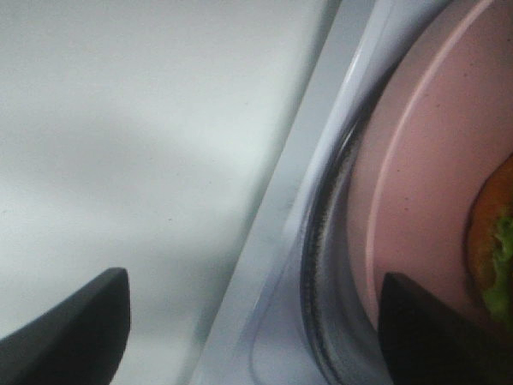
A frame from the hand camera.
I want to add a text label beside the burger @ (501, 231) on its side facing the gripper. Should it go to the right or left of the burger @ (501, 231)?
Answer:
left
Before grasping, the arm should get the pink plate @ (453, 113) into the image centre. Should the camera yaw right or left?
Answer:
right
